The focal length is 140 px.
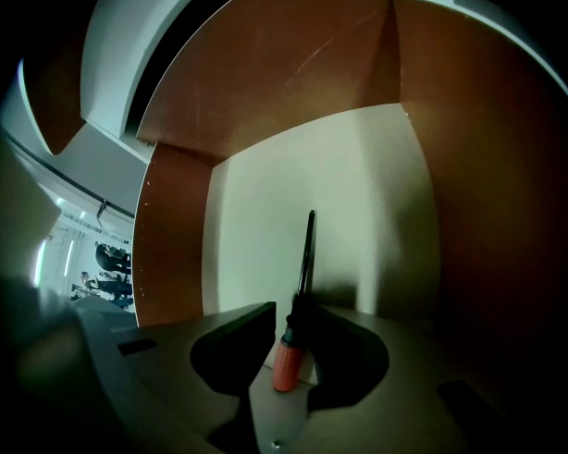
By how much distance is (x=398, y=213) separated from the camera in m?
0.075

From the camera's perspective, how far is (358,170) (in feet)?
0.300

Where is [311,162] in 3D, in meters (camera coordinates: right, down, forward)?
(0.023, -0.055, 0.112)

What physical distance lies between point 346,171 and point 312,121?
0.068 m

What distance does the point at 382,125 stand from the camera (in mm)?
85

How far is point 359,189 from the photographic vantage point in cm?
9.0

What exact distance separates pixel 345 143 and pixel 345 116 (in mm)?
32

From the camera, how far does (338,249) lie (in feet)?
0.302

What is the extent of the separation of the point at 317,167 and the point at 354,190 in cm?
3.6

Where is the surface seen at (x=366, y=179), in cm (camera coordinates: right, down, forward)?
(5.8, -3.4, 8.8)

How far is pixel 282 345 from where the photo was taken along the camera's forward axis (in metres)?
0.091

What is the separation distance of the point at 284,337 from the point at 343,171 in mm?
137

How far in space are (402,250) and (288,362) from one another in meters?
0.121

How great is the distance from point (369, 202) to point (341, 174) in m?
0.030

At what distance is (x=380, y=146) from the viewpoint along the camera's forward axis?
3.33 inches

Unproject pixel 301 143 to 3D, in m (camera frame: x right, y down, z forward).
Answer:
(0.015, -0.078, 0.120)

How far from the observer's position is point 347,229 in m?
0.091

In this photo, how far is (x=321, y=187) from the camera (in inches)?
4.12
